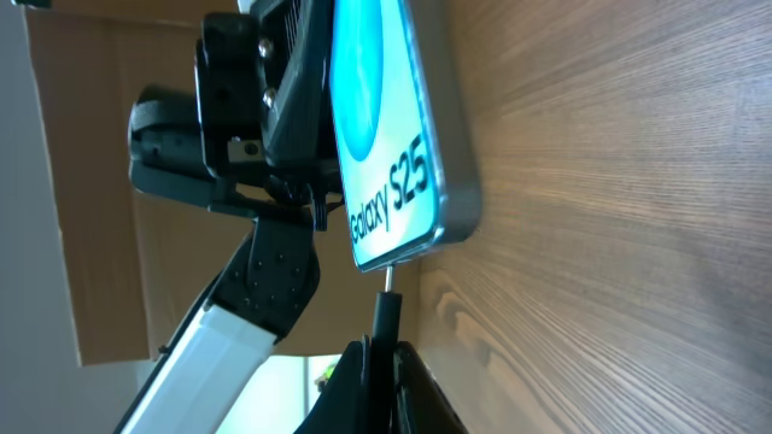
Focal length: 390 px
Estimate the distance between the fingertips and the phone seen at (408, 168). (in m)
Close to 0.052 m.
